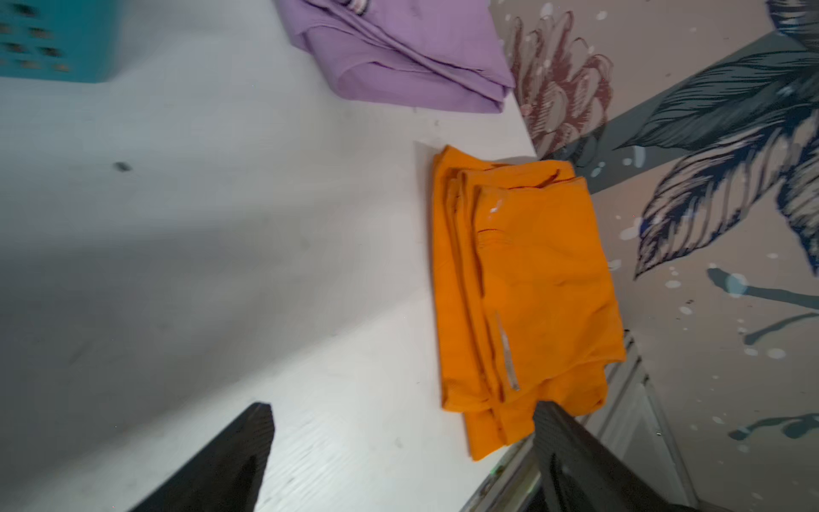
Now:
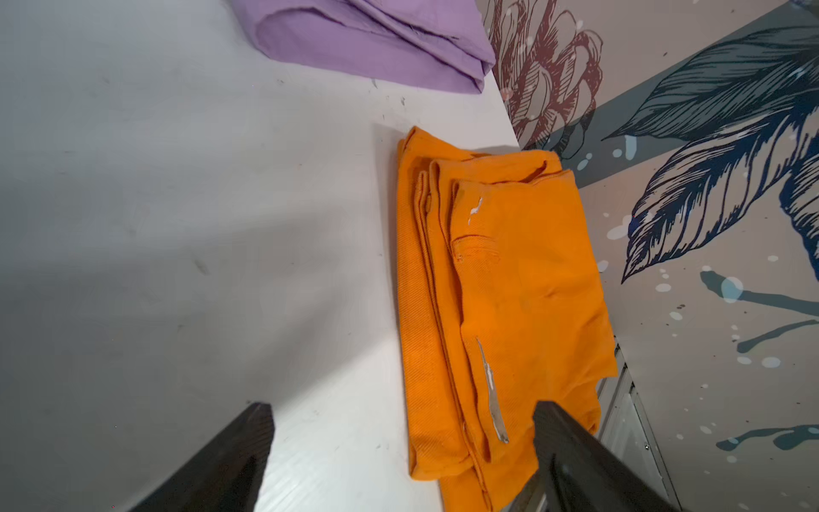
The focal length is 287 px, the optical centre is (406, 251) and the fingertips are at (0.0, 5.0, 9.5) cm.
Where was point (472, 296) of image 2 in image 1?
[491, 277]
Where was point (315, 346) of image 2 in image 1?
[374, 304]
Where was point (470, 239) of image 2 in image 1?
[490, 232]
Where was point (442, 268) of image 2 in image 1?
[468, 254]
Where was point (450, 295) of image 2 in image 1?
[473, 275]
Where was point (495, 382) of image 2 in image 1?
[509, 344]
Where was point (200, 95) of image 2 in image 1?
[300, 128]
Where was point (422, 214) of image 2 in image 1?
[452, 212]
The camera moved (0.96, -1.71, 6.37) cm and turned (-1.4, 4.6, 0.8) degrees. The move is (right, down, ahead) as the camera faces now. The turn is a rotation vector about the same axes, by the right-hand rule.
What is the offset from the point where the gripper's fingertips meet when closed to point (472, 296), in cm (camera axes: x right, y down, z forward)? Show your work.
Same point in image 1: (491, 277)
Lens distortion: small
Corrected for the turn = (491, 277) rotated by (1.4, -4.6, -0.8) degrees = (467, 268)
Parallax in y = 268 − 296 = -28 px
Pixels from centre = 268 − 251 = 17 px
Depth = (focal length × move down − pixels from centre × move ahead) ÷ parallax = (287 × (-1.71) − 17 × 6.37) ÷ (-28) = (-490.77 − 108.29) ÷ (-28) = -599.06 ÷ (-28) = 21.4 cm
Right of the camera ≈ 4.9 cm
Down from the camera ≈ 3.2 cm
From the fingertips = (right, down, depth) − fingertips = (4.9, 3.2, 21.4) − (0.0, 5.0, 9.5) = (4.9, -1.8, 11.9) cm
Between the fingers? no
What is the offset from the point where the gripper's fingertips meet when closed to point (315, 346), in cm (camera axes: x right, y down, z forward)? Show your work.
Same point in image 1: (374, 304)
Lens distortion: small
Corrected for the turn = (374, 304) rotated by (1.4, -4.6, -0.8) degrees = (351, 298)
Parallax in y = 298 − 346 = -48 px
Pixels from centre = 298 − 251 = 47 px
Depth = (focal length × move down − pixels from centre × move ahead) ÷ parallax = (287 × (-1.71) − 47 × 6.37) ÷ (-48) = (-490.77 − 299.39) ÷ (-48) = -790.16 ÷ (-48) = 16.5 cm
Right of the camera ≈ -5.2 cm
Down from the camera ≈ 5.1 cm
From the fingertips = (right, down, depth) − fingertips = (-5.2, 5.1, 16.5) − (0.0, 5.0, 9.5) = (-5.2, 0.1, 7.0) cm
Between the fingers? no
